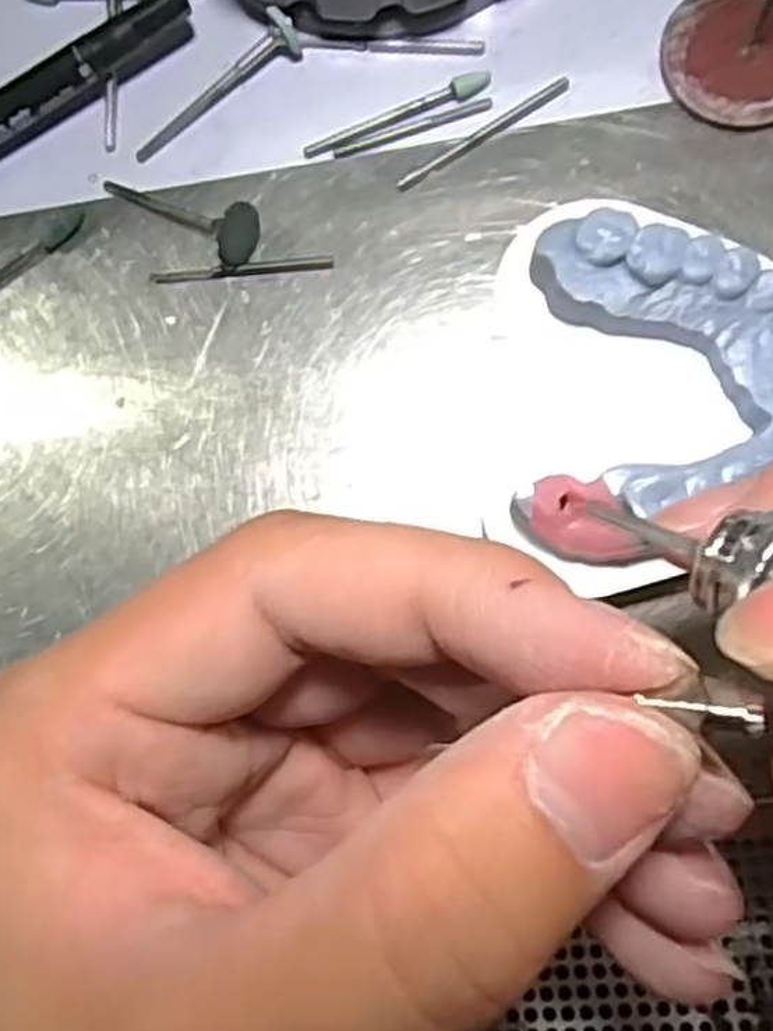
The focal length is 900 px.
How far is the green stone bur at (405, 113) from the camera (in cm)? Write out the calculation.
Edges: (307, 159), (489, 74)
Physical span ≈ 4.6 cm
Apparent span = sqrt((489 - 307)^2 + (159 - 74)^2) = 201 px
Depth = focal length * physical span / apparent span = 900 * 4.6 / 201 = 20.6 cm
